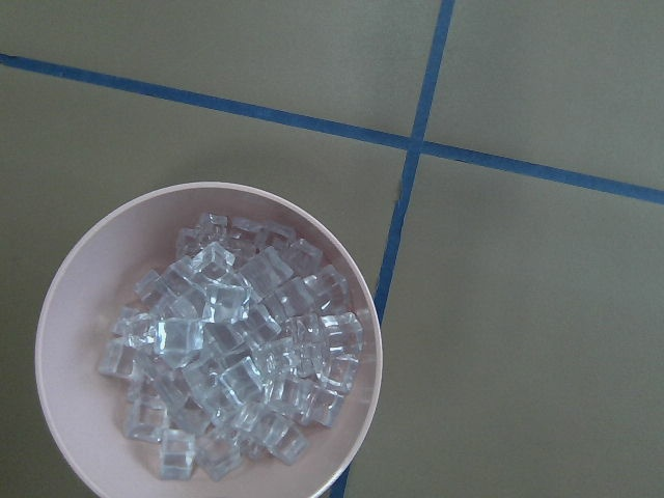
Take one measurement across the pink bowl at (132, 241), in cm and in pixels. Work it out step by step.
Physical size ≈ 20.1 cm
Opposite edges: (36, 340), (380, 340)
Size in the image = 380 − 36 = 344 px
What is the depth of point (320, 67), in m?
0.379
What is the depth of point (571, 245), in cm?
36.5
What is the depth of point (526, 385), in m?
0.361
